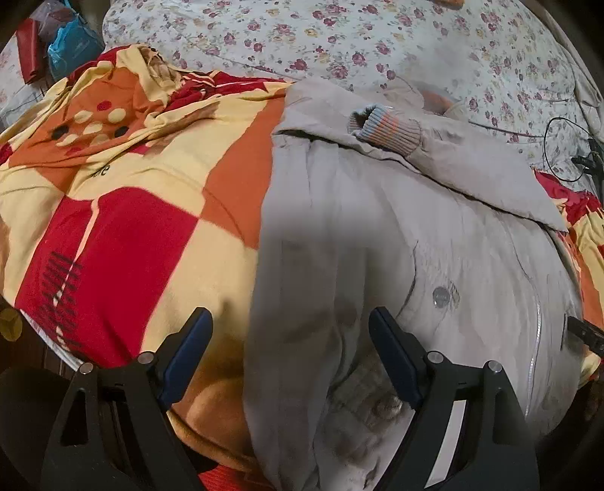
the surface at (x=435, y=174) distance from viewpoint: 17.6 cm
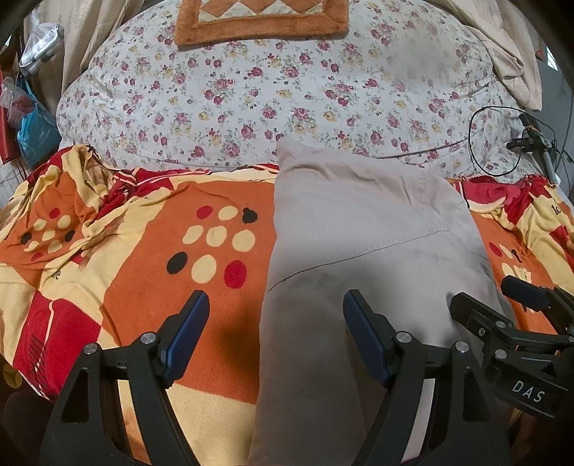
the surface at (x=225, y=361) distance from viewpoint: 16.2 cm
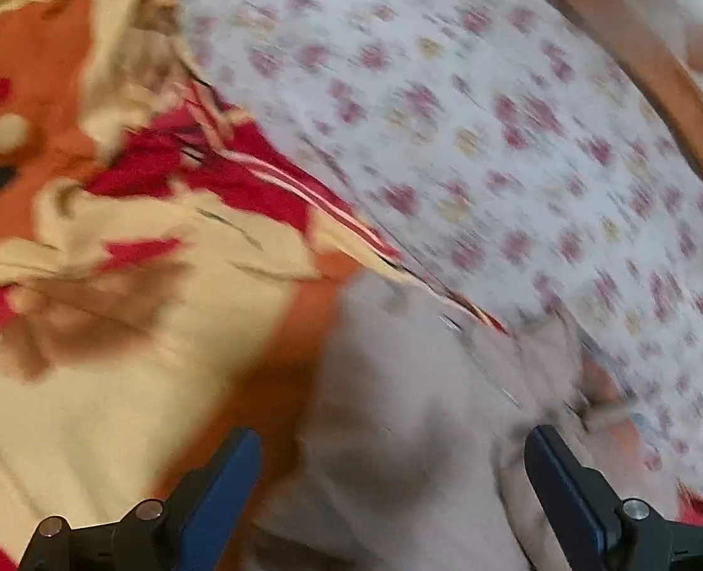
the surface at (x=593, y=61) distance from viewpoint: 28.8 cm
